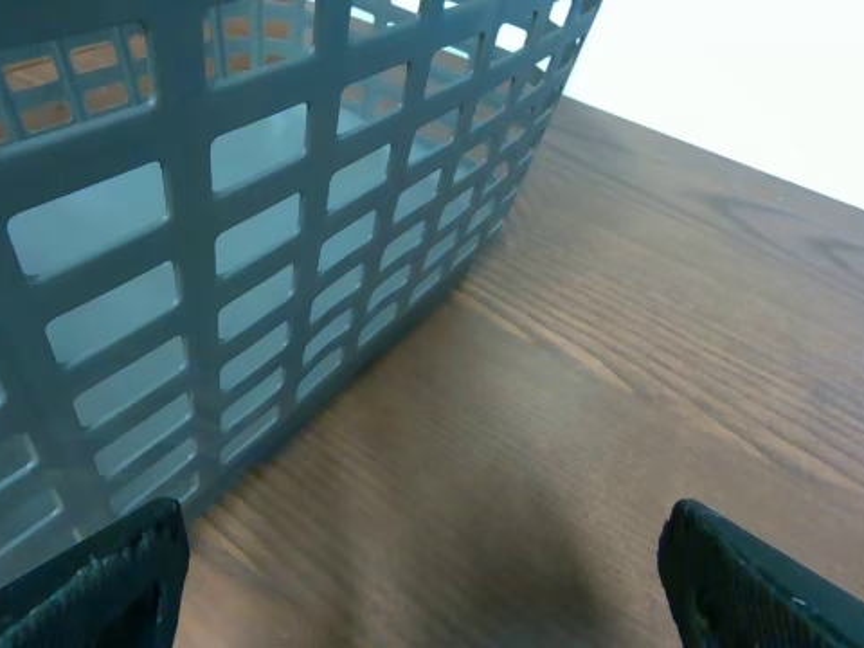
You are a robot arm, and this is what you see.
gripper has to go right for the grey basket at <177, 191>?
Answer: no
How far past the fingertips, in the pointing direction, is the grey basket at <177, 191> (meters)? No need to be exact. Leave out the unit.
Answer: 0.04
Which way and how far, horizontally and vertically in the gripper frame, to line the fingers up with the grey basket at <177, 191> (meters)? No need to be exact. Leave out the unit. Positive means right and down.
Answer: -0.04, -0.05
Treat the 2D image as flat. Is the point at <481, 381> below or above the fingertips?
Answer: above
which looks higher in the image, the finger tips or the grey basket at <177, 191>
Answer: the grey basket at <177, 191>
